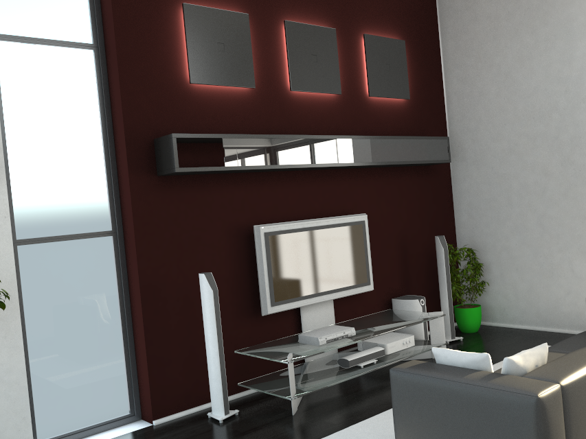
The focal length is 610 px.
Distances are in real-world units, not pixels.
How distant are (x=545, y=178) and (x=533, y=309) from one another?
1478mm

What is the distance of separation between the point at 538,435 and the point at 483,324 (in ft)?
15.4

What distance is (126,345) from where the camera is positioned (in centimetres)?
497

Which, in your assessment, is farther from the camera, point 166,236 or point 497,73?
point 497,73

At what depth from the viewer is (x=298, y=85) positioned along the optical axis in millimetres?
5928

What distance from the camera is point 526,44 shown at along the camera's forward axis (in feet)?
21.8

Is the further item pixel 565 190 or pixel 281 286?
pixel 565 190

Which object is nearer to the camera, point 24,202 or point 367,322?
point 24,202

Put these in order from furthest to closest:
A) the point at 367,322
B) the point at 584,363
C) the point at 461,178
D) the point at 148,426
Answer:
1. the point at 461,178
2. the point at 367,322
3. the point at 148,426
4. the point at 584,363

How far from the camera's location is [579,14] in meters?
6.19

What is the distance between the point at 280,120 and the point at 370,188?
1.37m

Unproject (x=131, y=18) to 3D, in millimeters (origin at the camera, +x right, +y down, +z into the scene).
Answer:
(-1289, -1611, 4899)

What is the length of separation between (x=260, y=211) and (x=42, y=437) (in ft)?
8.34

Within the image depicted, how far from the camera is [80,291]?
4.75 metres

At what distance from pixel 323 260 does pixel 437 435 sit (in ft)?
9.15

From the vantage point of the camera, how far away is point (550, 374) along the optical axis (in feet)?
9.99

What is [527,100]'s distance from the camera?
6693mm

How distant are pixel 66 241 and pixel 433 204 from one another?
14.1ft

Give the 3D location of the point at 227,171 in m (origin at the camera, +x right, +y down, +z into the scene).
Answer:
(-0.55, -0.41, 5.15)

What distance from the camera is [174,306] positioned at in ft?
16.5

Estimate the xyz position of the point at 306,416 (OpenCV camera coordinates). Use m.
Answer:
(0.11, 1.53, 4.72)

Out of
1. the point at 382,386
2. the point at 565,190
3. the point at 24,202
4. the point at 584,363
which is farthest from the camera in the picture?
the point at 565,190

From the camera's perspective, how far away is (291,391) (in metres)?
4.77
